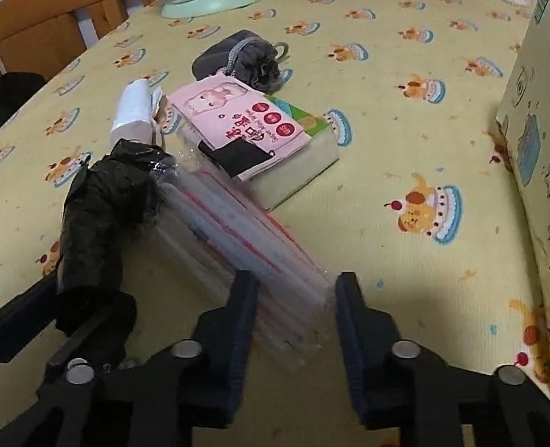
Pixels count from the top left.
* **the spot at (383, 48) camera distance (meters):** 0.271
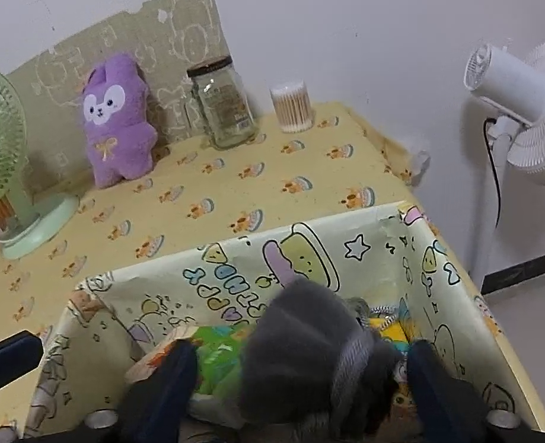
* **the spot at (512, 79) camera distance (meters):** 0.460
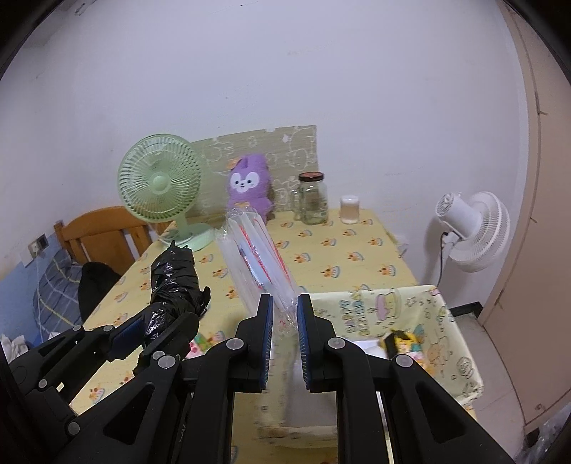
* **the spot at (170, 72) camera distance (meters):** 0.494
